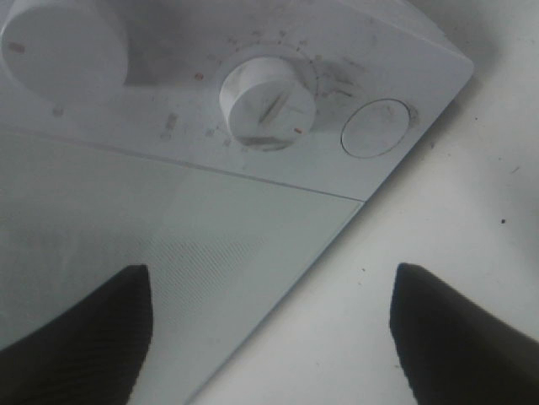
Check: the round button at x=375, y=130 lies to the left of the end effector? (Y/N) N.
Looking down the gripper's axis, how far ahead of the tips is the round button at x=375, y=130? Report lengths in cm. The round button at x=375, y=130 is 10.1 centimeters ahead.
